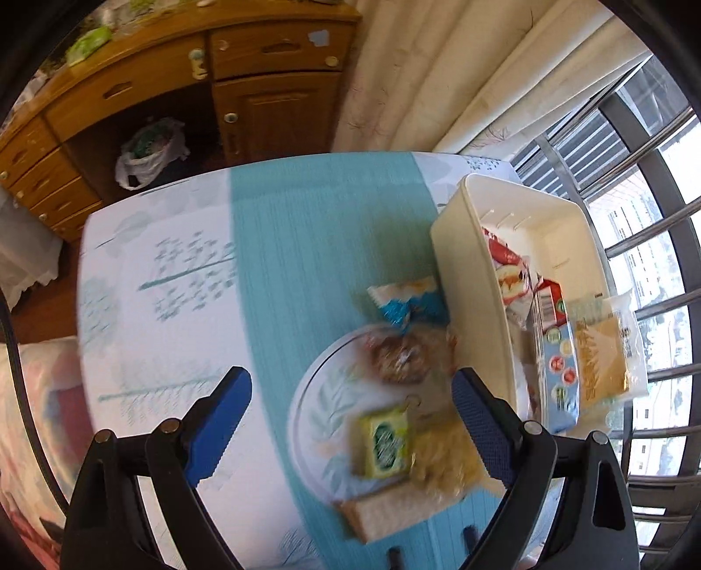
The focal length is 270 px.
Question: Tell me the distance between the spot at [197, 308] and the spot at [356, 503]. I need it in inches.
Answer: roughly 9.0 in

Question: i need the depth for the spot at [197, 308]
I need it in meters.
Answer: The depth is 0.218 m.

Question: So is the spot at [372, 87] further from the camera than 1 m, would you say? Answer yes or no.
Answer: no

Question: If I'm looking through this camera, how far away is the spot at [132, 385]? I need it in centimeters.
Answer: Around 18.5 cm.

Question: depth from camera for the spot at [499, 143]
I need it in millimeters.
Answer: 306 mm from the camera.

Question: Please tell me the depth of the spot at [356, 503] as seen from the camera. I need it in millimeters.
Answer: Depth: 193 mm.

